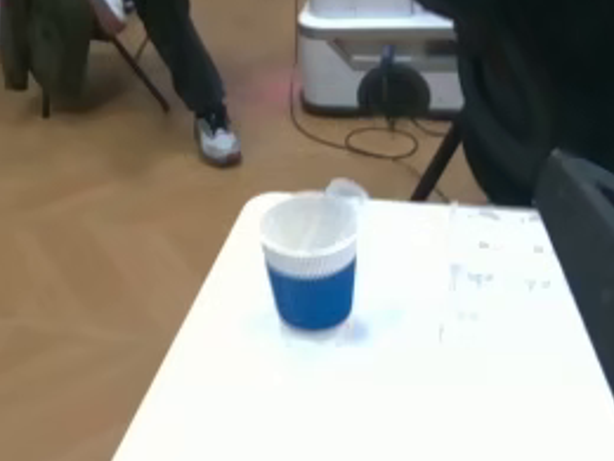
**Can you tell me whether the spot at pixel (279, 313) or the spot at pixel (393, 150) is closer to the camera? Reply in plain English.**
From the camera's viewpoint, the closer of the spot at pixel (279, 313) and the spot at pixel (393, 150) is the spot at pixel (279, 313).

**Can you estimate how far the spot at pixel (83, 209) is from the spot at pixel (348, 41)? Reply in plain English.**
Straight-line distance, the spot at pixel (348, 41) to the spot at pixel (83, 209): 0.89m.

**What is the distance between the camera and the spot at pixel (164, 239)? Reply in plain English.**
The camera is separated from the spot at pixel (164, 239) by 1.92m.

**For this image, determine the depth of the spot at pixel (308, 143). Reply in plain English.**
From the viewpoint of this photo, the spot at pixel (308, 143) is 2.25m away.

